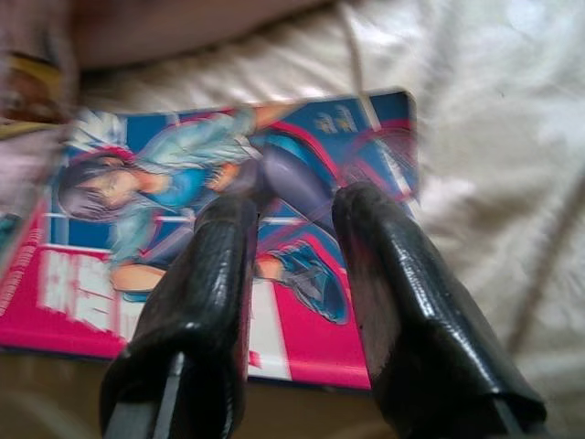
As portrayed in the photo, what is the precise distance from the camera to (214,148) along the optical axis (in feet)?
0.70

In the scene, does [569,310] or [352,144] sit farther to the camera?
[352,144]

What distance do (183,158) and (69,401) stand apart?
0.440 feet

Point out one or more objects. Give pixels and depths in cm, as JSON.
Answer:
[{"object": "cover", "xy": [165, 183], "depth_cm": 20.7}]

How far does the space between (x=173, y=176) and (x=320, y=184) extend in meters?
0.09

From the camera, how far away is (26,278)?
7.42 inches

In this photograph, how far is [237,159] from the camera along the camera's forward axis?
20.6cm

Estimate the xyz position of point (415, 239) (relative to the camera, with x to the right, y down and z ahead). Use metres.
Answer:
(0.023, 0.004, 0.067)

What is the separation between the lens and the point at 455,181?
188 mm

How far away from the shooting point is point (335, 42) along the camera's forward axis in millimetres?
271

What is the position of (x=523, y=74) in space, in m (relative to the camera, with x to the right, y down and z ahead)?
(0.145, -0.088, 0.224)

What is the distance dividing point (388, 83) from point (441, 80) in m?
0.03

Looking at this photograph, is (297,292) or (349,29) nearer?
(297,292)

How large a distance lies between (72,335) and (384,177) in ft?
0.54

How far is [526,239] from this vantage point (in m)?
0.17

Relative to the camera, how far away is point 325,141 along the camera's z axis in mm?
199

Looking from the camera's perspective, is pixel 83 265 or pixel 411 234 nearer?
pixel 411 234

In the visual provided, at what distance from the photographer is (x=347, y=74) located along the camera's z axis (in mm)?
249
